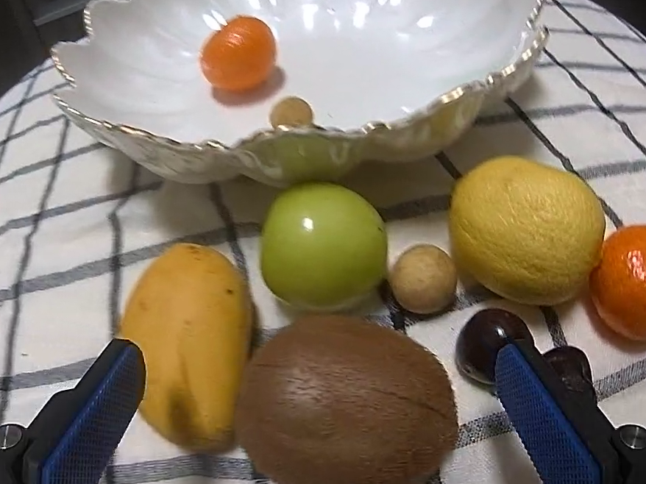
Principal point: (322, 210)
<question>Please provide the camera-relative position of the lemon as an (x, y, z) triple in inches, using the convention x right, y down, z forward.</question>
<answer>[2.7, 0.2, 5.5]</answer>
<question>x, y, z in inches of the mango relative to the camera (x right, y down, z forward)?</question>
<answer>[-1.7, 1.6, 5.5]</answer>
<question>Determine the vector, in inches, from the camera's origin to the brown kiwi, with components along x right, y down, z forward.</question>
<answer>[0.3, 1.9, 4.2]</answer>
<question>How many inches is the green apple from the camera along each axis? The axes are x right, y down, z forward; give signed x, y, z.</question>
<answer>[0.1, 0.4, 6.0]</answer>
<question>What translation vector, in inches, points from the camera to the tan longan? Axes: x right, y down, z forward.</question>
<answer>[1.5, 0.9, 6.3]</answer>
